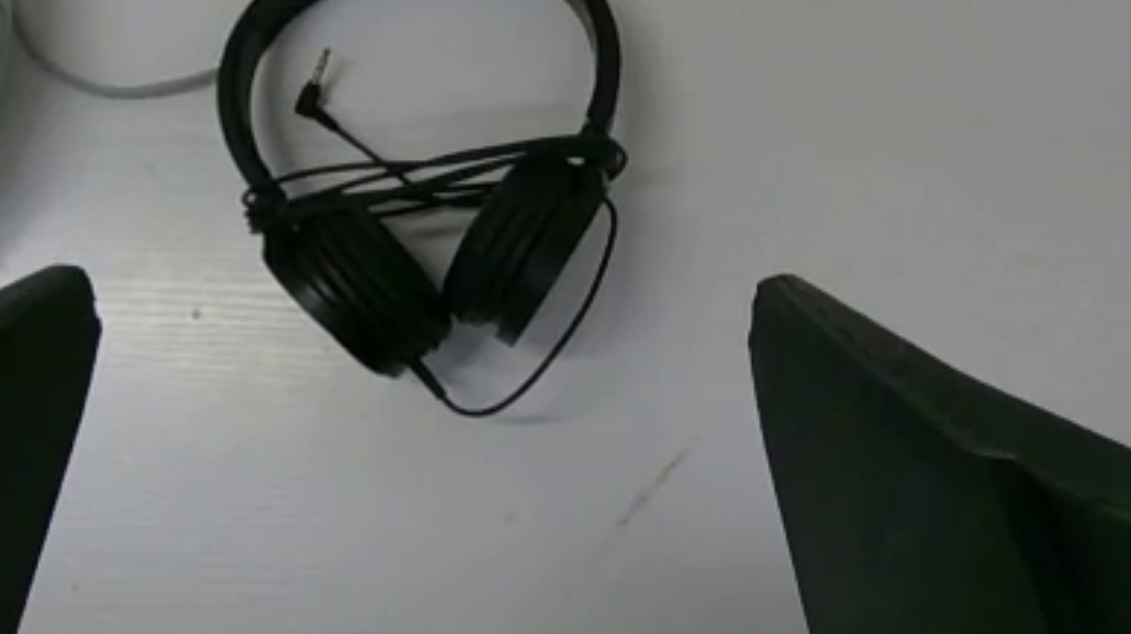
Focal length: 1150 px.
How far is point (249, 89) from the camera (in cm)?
44.1
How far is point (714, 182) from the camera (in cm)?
43.8
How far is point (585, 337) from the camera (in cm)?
42.9
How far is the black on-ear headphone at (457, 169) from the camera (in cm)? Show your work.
Physical size: about 13.4 cm
Endpoints: (243, 176), (623, 165)
Apparent size = sqrt((623 - 243)^2 + (176 - 165)^2) = 380 px
Distance from the camera = focal length * physical size / apparent size = 1150 * 13.4 / 380 = 40.6 cm
